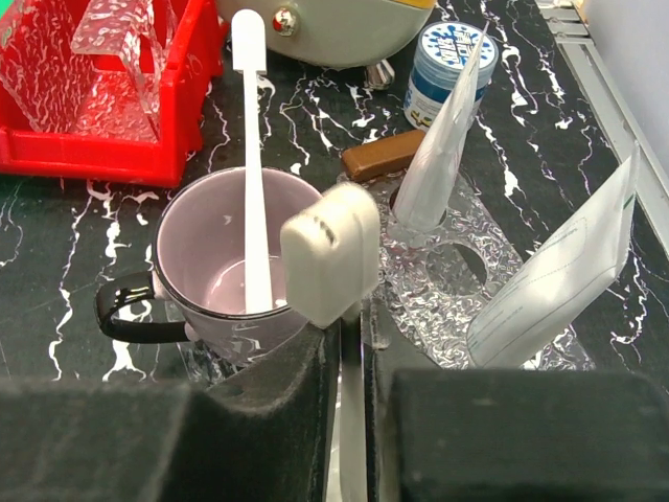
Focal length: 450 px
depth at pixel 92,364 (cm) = 27.9
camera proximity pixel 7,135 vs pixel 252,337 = pixel 252,337
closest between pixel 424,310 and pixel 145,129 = pixel 424,310
